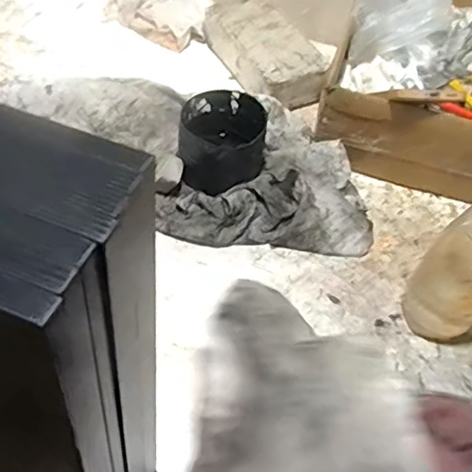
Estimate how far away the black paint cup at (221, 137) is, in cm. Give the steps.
Opposite edges: (216, 90), (216, 195)
Physical span: about 12.8 cm
Span in pixels = 195 - 90 = 105 px
Focal length: about 580 px
Distance = focal length * physical span / span in pixels = 580 * 12.8 / 105 = 70.7 cm
